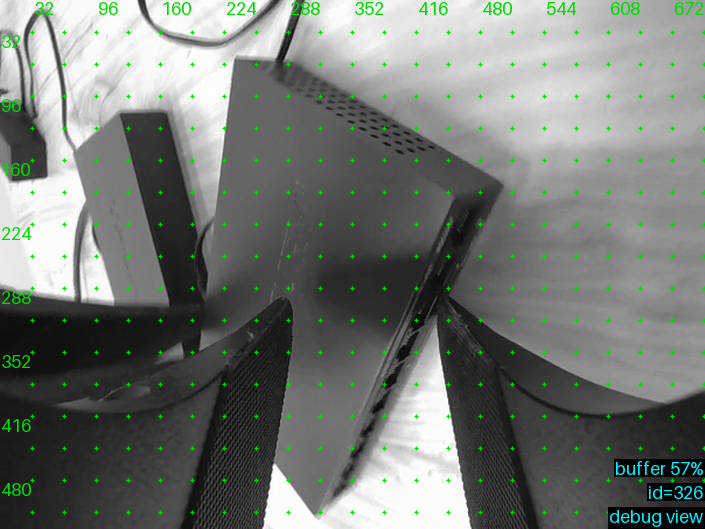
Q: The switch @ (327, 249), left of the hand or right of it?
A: left
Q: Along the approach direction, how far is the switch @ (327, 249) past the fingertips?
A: about 11 millimeters
